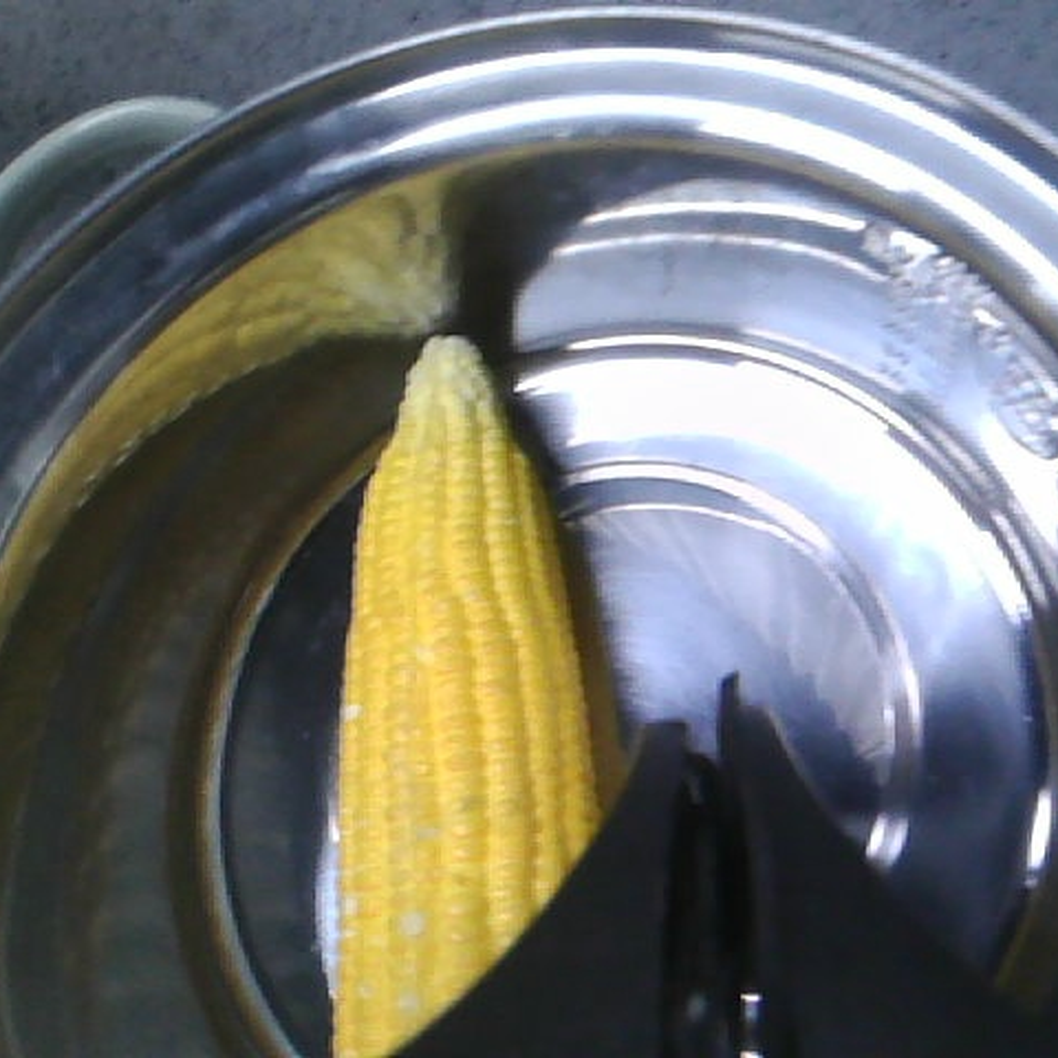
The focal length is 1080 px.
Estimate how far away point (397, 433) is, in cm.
23.3
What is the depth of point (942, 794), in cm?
22.9
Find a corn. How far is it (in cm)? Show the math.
Location: (466, 783)
Endpoints: (345, 697), (583, 699)
Apparent size = √((583 - 345)² + (699 - 697)²) = 238 px
True size ≈ 4.6 cm
Distance = focal length × true size / apparent size = 1080 × 4.6 / 238 = 20.9 cm
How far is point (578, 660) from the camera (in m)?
0.230
